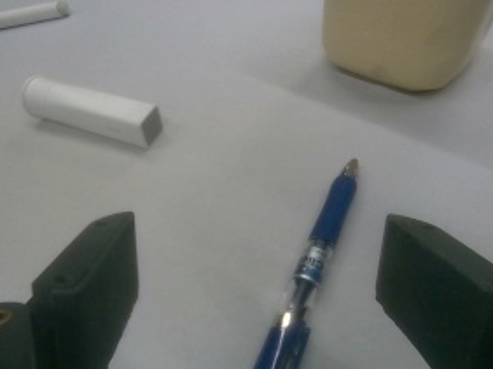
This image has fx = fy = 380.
Considering only horizontal position, should the white tube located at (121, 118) be moved right or left to be centred in the frame? Answer in JSON.
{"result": "right"}
If the fingers spread to 0.04 meters, is the white tube narrow enough for them? Answer in JSON.
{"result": true}
